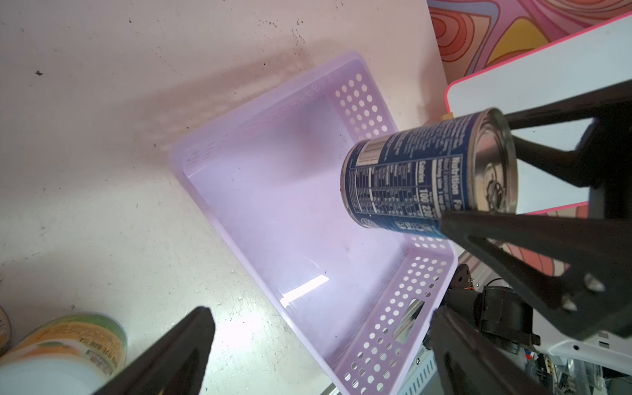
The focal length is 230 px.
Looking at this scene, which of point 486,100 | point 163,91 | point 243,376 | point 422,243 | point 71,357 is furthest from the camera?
point 486,100

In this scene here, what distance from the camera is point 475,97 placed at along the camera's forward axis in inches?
17.16

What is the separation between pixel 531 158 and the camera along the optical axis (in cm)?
17.5

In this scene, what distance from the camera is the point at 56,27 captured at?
8.01 inches

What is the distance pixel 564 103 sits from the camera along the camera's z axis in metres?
0.150

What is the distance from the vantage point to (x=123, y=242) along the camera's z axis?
217mm

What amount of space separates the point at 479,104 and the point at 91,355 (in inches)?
23.66

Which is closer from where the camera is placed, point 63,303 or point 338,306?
point 63,303

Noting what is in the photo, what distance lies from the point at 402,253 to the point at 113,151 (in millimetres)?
417

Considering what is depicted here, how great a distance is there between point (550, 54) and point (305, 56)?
1.426 feet

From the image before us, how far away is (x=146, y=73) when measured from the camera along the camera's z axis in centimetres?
23.5

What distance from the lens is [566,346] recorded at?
308mm

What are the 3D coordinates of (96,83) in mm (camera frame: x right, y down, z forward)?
(-204, -99, 215)

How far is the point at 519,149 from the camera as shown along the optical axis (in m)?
0.176

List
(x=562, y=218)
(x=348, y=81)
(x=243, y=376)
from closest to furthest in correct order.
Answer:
(x=562, y=218), (x=243, y=376), (x=348, y=81)

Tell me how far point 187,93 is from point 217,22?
0.320 ft

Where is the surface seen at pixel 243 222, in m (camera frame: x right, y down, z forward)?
(-0.085, 0.027, 0.274)

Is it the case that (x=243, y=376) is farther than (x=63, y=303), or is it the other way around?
(x=243, y=376)

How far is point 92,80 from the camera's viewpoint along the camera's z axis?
0.701ft

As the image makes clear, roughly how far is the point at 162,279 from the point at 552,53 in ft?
2.186

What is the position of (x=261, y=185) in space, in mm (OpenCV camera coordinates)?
(-67, -15, 289)

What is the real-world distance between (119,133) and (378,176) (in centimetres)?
24.3

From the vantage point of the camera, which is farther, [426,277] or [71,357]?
[426,277]
